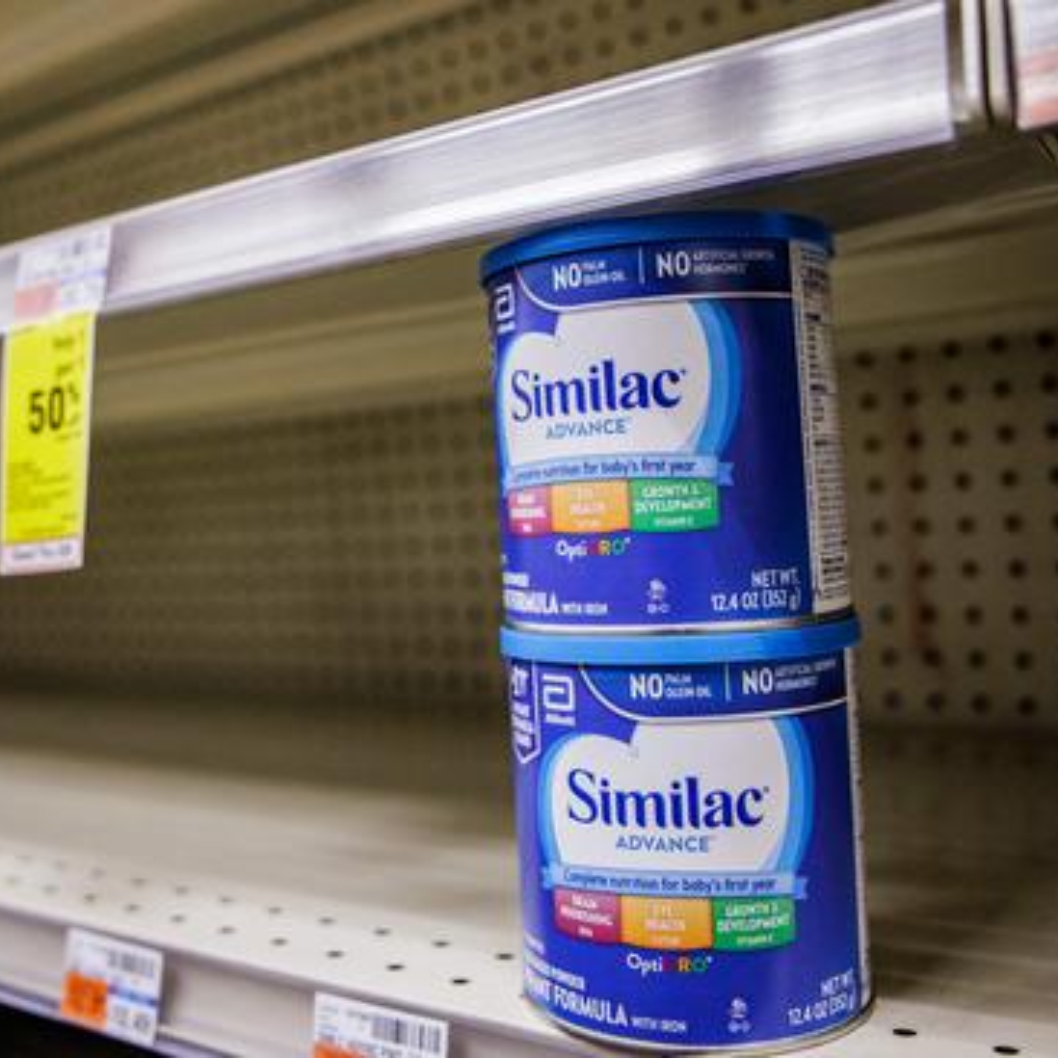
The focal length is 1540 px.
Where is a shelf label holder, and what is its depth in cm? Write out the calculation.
Pixel: (47, 403)
Endpoints: (33, 570), (65, 232)
Size in the image = √((65 − 33)² + (570 − 232)²) = 340 px
Actual size ≈ 13.8 cm
Depth = focal length × actual size / size in the image = 1540 × 13.8 / 340 = 62.5 cm
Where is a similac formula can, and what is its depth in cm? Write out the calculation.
Pixel: (669, 426)
Endpoints: (654, 218), (680, 628)
Size in the image = √((680 − 654)² + (628 − 218)²) = 411 px
Actual size ≈ 12.1 cm
Depth = focal length × actual size / size in the image = 1540 × 12.1 / 411 = 45.3 cm
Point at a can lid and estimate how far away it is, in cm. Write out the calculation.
Pixel: (683, 646)
Endpoints: (504, 651), (859, 637)
Size in the image = √((859 − 504)² + (651 − 637)²) = 355 px
Actual size ≈ 10.4 cm
Depth = focal length × actual size / size in the image = 1540 × 10.4 / 355 = 45.1 cm
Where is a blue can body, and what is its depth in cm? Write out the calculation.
Pixel: (689, 839)
Endpoints: (654, 648), (724, 1047)
Size in the image = √((724 − 654)² + (1047 − 648)²) = 405 px
Actual size ≈ 11.9 cm
Depth = focal length × actual size / size in the image = 1540 × 11.9 / 405 = 45.2 cm
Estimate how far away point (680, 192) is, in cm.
44.4
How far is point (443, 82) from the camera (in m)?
0.980
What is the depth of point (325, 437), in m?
1.101
